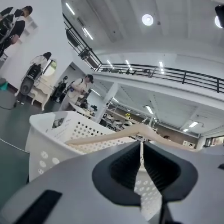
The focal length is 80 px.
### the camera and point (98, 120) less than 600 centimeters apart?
Yes

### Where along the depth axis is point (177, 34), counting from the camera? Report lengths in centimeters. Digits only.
215.2

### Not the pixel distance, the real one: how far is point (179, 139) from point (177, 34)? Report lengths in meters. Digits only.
6.627

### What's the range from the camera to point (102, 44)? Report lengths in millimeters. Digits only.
4909

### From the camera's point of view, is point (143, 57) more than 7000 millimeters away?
No

